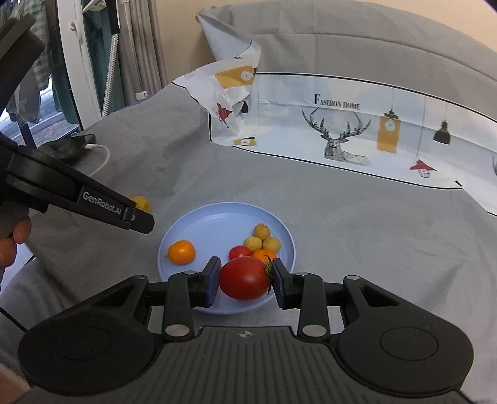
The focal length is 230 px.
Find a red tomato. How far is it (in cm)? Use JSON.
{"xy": [244, 279], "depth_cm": 11.6}
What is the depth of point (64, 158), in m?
0.265
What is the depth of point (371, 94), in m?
0.483
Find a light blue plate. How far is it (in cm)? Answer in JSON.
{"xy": [214, 227], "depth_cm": 37.1}
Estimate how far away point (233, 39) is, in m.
0.532
